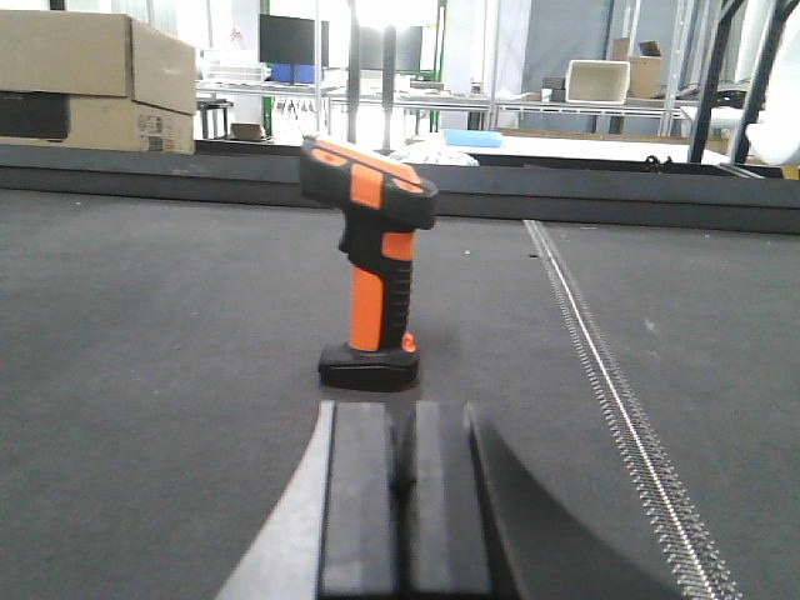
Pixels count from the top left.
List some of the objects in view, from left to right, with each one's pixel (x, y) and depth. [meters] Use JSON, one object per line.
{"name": "cardboard box", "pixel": [128, 84], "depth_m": 1.040}
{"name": "orange black handheld scanner", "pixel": [383, 200], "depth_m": 0.372}

